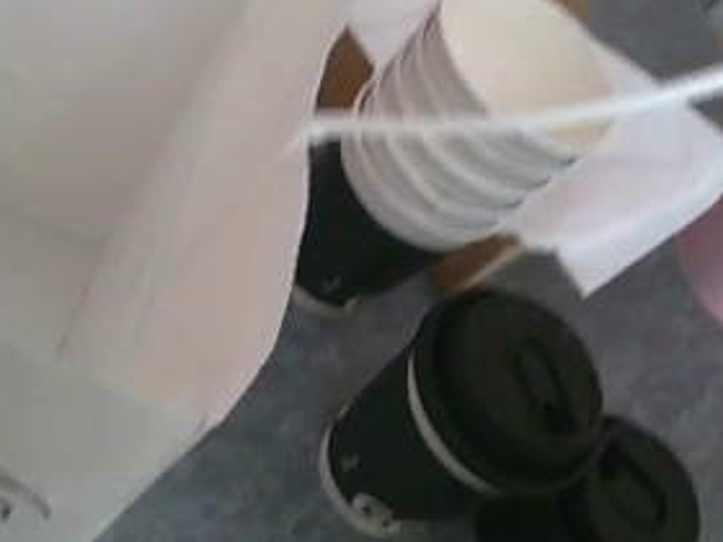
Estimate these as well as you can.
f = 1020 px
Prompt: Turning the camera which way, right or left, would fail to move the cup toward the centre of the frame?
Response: left

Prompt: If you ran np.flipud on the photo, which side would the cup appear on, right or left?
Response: right

